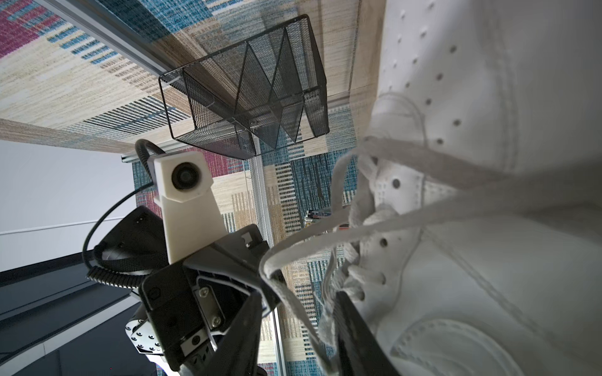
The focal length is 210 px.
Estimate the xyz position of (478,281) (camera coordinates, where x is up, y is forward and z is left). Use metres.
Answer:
(-0.027, 0.066, -0.054)

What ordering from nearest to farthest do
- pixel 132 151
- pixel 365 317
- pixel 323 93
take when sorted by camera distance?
pixel 365 317 < pixel 323 93 < pixel 132 151

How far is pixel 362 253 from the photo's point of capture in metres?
0.102

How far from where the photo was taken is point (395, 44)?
80 mm

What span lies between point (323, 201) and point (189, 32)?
1.889 feet

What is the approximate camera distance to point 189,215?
0.562 feet

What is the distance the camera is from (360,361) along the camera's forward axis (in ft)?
0.201

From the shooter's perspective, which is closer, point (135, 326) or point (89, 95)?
point (135, 326)

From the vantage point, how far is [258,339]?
0.091 m

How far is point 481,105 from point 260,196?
0.756m

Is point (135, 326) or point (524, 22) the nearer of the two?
point (524, 22)

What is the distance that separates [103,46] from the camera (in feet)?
1.197

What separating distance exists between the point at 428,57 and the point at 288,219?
749 mm

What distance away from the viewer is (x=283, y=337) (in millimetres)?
792

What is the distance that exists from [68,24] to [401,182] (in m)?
0.517

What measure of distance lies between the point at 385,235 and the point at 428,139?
0.042 m

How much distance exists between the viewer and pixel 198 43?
41.4cm

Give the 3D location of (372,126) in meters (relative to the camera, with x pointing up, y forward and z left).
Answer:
(0.025, 0.092, -0.031)

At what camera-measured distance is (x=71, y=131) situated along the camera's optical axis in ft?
1.965

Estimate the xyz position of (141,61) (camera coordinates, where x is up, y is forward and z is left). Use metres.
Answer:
(0.205, 0.360, 0.276)

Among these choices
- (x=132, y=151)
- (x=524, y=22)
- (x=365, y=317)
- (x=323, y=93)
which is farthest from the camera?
(x=132, y=151)

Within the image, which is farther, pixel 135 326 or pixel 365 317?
pixel 135 326

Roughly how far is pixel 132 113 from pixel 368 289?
28.84 inches
